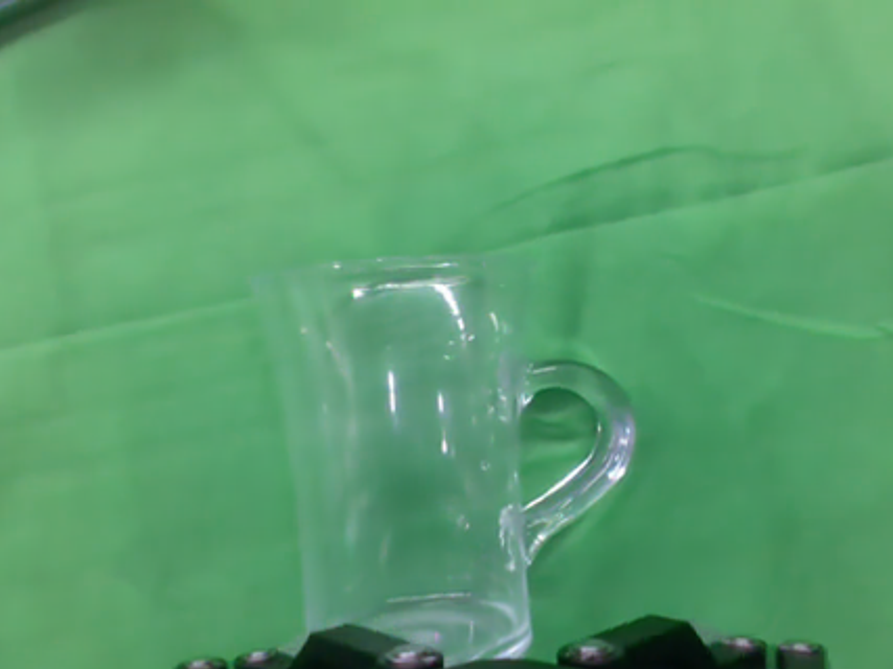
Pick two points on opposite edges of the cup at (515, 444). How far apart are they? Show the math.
True size: about 12.5 cm
Opposite edges: (296, 479), (635, 426)
Apparent size = sqrt((635 - 296)^2 + (479 - 426)^2) = 343 px
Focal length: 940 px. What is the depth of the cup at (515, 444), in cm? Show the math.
Distance from the camera = focal length * true size / apparent size = 940 * 12.5 / 343 = 34.3 cm
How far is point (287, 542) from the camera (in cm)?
34.7
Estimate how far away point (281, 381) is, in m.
0.349
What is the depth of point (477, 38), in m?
0.347
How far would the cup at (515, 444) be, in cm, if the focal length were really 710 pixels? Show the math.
Distance from the camera = focal length * true size / apparent size = 710 * 12.5 / 343 = 25.9 cm
